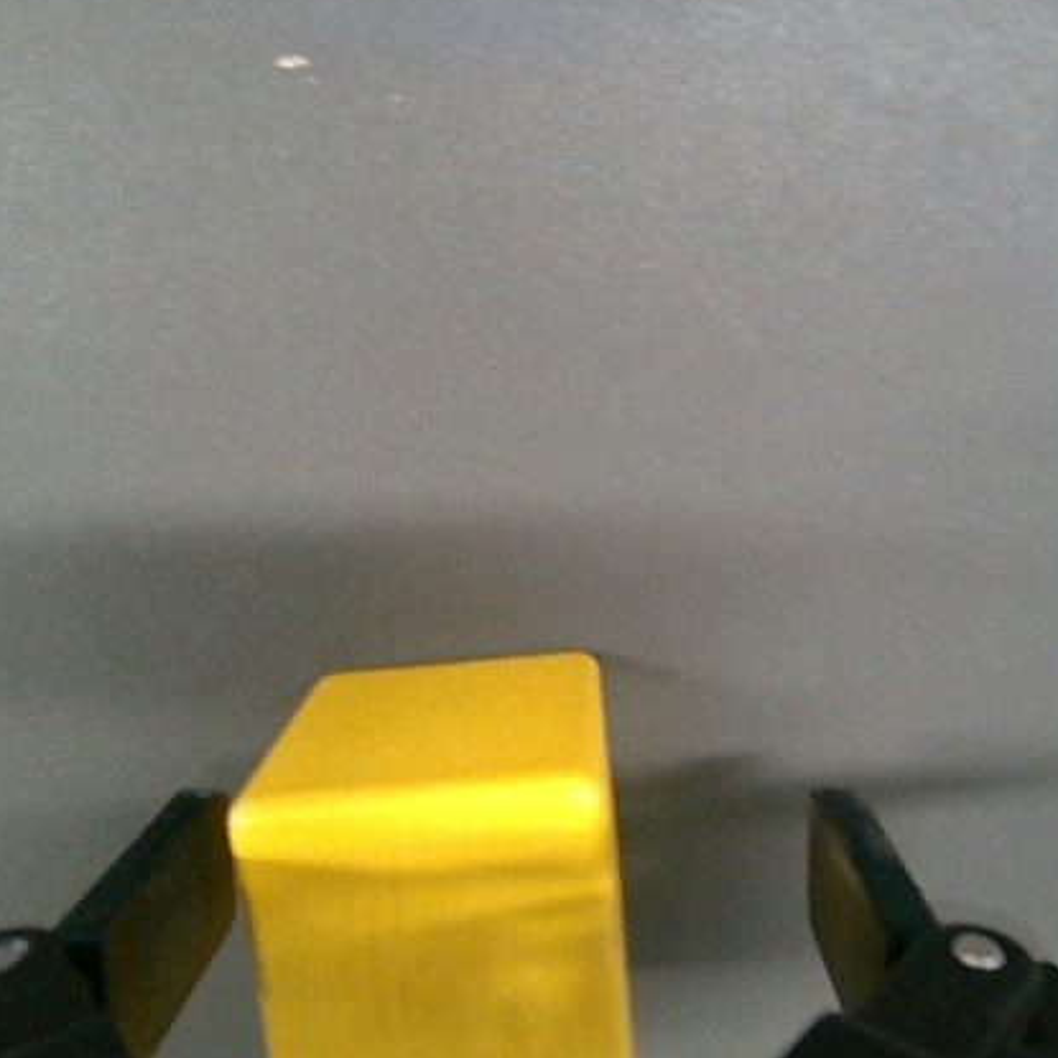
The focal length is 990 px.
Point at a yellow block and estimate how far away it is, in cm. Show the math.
Position in the image: (424, 827)
Endpoints: (249, 899), (617, 866)
Size in the image = √((617 - 249)² + (899 - 866)²) = 369 px
Physical size ≈ 4.6 cm
Depth = focal length × physical size / size in the image = 990 × 4.6 / 369 = 12.3 cm
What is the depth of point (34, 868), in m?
0.177
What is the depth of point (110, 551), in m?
0.168
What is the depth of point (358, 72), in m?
0.157
